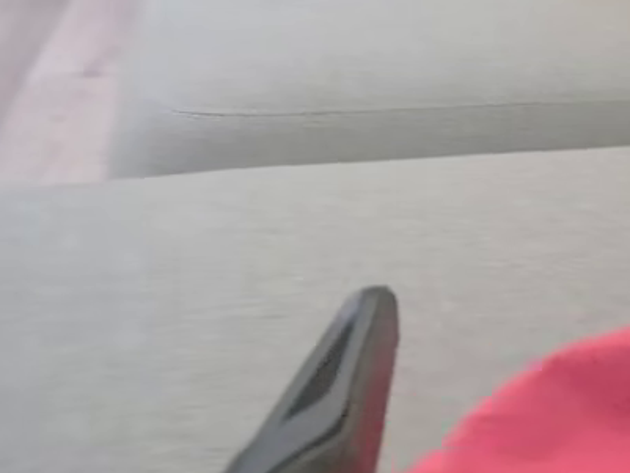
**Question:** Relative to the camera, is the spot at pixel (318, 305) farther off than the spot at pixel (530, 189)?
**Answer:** No.

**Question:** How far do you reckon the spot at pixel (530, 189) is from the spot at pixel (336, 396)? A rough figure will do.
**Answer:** 32 cm.

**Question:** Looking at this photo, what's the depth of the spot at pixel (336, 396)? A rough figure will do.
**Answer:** 9 cm.

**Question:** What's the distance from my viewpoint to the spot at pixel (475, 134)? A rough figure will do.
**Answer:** 59 cm.

